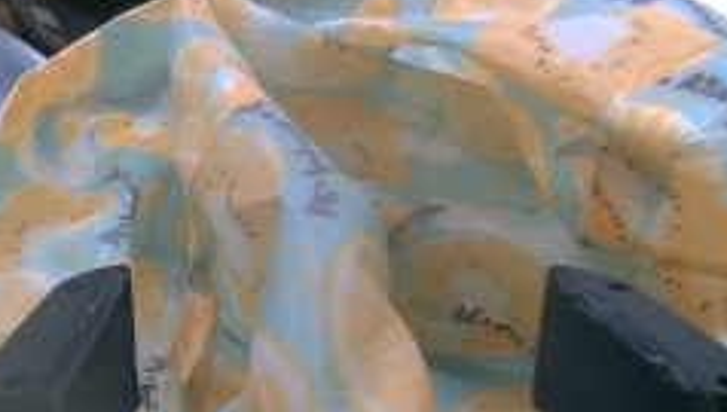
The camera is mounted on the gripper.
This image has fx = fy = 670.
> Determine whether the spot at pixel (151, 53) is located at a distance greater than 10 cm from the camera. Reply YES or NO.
YES
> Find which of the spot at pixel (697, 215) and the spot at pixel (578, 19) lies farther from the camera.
spot at pixel (578, 19)
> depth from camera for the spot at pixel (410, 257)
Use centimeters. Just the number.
19.3
